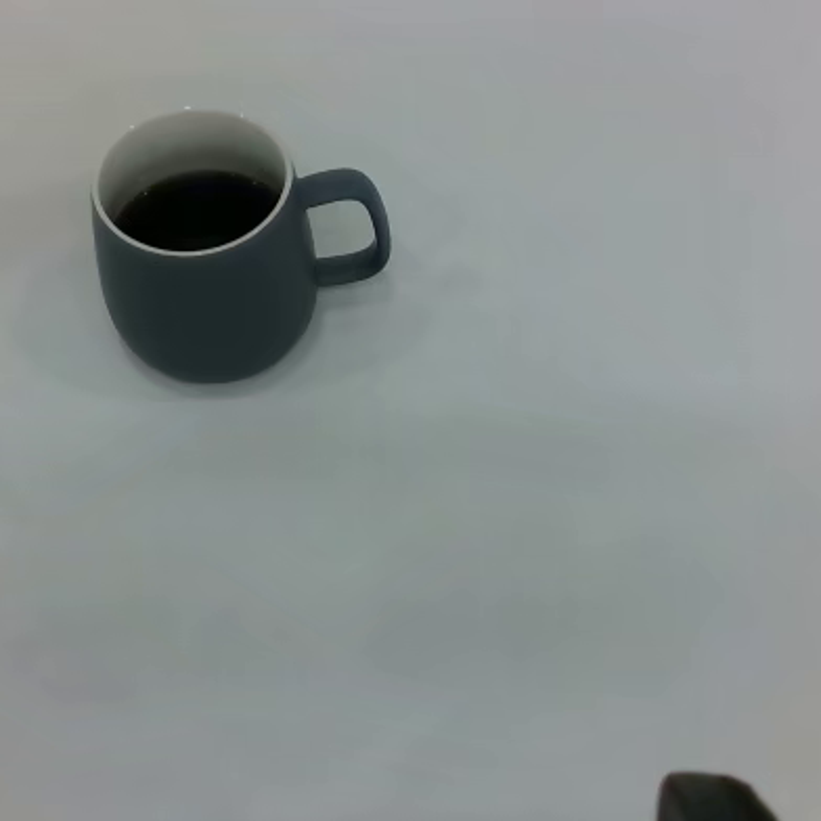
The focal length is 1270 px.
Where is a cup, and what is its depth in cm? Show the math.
Position in the image: (206, 281)
Edge pixels: (131, 131), (307, 328)
Size in pixels = √((307 - 131)² + (328 - 131)²) = 264 px
Real size ≈ 11.3 cm
Distance from the camera = focal length · real size / size in pixels = 1270 · 11.3 / 264 = 54.4 cm
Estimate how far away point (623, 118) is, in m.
0.647
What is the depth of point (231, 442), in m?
0.558
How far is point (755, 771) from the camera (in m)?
0.481
